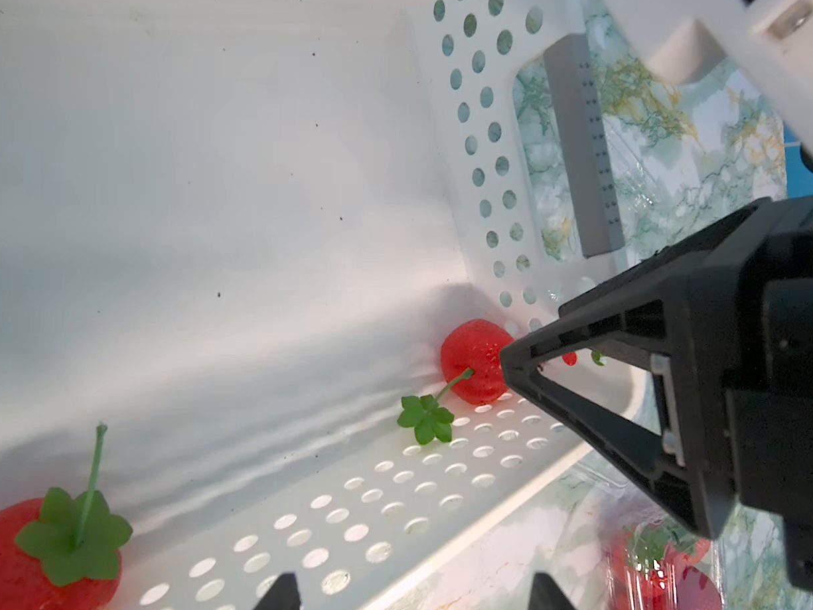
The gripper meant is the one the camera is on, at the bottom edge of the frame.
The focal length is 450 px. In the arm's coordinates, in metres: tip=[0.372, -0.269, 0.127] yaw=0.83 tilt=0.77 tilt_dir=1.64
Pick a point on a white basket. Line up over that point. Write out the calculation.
White basket: at (368, 508)
Where the gripper would land: (257, 491)
Error right in the picture ≈ 0.030 m
Error up in the picture ≈ -0.001 m
Picture right, in the arm's axes = (cos(yaw), sin(yaw)) = (cos(0.83), sin(0.83)) = (0.675, 0.738)
Picture up, in the arm's axes = (-sin(yaw), cos(yaw)) = (-0.738, 0.675)
Move = error right × picture right + error up × picture up = 0.030 × (0.675, 0.738) + (-0.001) × (-0.738, 0.675) = (0.021, 0.021) m
Goal = tip + move = (0.372, -0.269) + (0.021, 0.021) = (0.393, -0.248) m
Distance to move = √(0.021² + 0.021²) = 0.030 m
Already lined up (within 0.02 m)? 0.030 ≥ 0.02, so no
